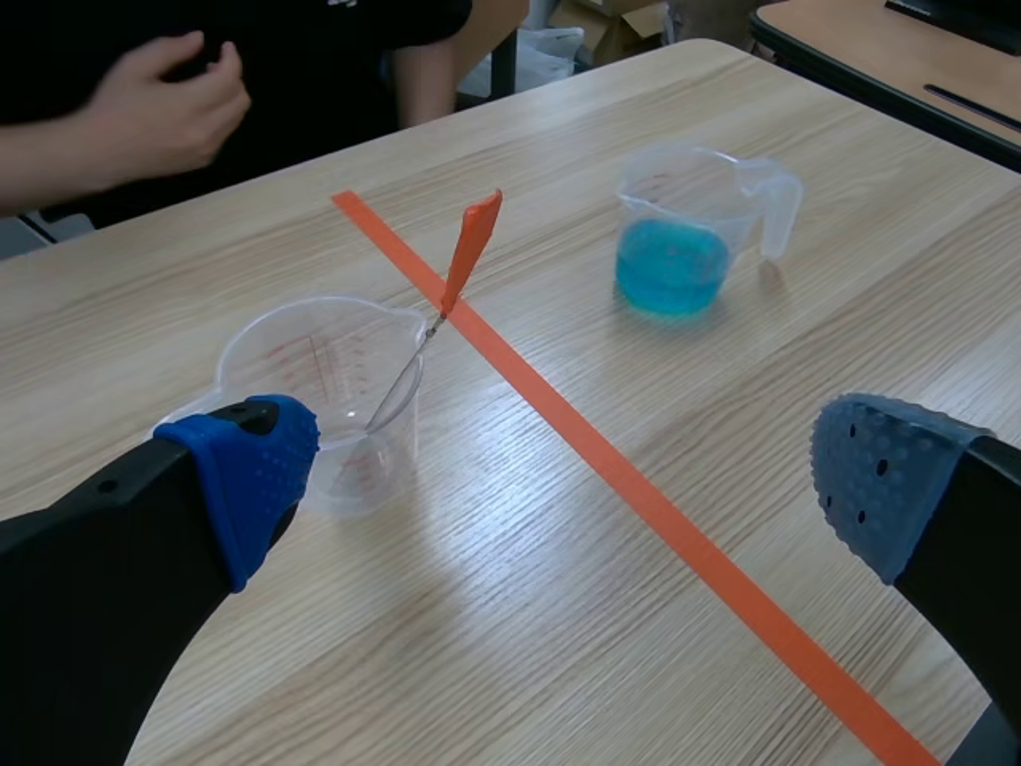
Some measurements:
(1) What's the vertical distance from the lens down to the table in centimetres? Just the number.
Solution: 30.4
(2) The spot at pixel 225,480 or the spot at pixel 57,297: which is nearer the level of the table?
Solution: spot at pixel 57,297
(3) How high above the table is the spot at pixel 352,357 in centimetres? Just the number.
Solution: 6.0
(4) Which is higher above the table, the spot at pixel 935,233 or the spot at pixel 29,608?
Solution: spot at pixel 29,608
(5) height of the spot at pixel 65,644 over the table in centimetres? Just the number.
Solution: 23.6
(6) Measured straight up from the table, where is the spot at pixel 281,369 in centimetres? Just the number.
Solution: 5.8
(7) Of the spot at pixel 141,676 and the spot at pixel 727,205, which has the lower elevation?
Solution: spot at pixel 727,205
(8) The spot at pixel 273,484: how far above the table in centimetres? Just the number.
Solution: 21.8
